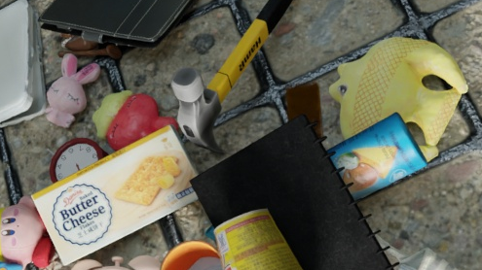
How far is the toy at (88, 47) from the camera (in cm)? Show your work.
Opposite edges: (62, 42), (122, 56)
True span ≈ 9.2 cm
Apparent span = √((122 − 62)² + (56 − 42)²) = 62 px
Focal length ≈ 890 px
Distance from the camera = focal length × true span ÷ apparent span = 890 × 9.2 ÷ 62 = 132.1 cm
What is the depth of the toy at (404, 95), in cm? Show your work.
Opposite edges: (337, 70), (459, 103)
True span ≈ 15.5 cm
Apparent span = √((459 − 337)² + (103 − 70)²) = 126 px
Distance from the camera = focal length × true span ÷ apparent span = 890 × 15.5 ÷ 126 = 109.5 cm
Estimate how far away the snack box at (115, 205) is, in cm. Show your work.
Opposite edges: (47, 231), (189, 159)
True span ≈ 20.7 cm
Apparent span = √((189 − 47)² + (231 − 159)²) = 159 px
Distance from the camera = focal length × true span ÷ apparent span = 890 × 20.7 ÷ 159 = 115.9 cm
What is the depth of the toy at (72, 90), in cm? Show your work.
Opposite edges: (76, 56), (48, 121)
True span ≈ 10.4 cm
Apparent span = √((76 − 48)² + (121 − 56)²) = 71 px
Distance from the camera = focal length × true span ÷ apparent span = 890 × 10.4 ÷ 71 = 130.4 cm
